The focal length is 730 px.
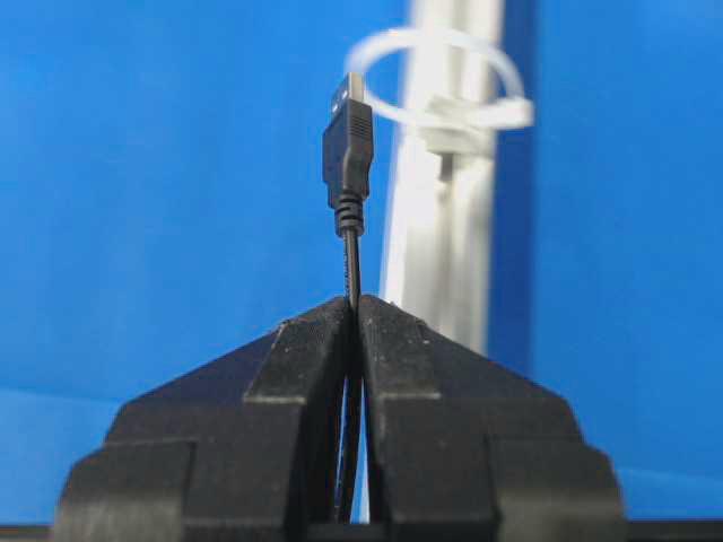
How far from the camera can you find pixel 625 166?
27.6 centimetres

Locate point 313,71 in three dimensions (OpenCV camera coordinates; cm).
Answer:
(-1.7, -8.1, 28.3)

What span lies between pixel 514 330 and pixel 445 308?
34 mm

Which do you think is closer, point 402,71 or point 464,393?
point 464,393

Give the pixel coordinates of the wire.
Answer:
[348,147]

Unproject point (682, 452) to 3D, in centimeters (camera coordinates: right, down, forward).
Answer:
(10.6, 5.6, 23.9)

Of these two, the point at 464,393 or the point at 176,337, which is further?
the point at 176,337

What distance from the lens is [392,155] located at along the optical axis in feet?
0.889

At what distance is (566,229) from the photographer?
0.265m

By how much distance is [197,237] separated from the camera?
0.843 ft

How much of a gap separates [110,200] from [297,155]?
0.069 m

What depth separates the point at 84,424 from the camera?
0.763 feet

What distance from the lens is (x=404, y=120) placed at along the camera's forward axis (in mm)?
238

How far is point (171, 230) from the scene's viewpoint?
10.13 inches

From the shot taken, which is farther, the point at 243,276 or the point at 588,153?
the point at 588,153

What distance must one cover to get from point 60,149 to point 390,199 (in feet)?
0.398

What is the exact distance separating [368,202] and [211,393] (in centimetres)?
17.4

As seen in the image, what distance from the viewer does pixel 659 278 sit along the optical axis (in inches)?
10.26
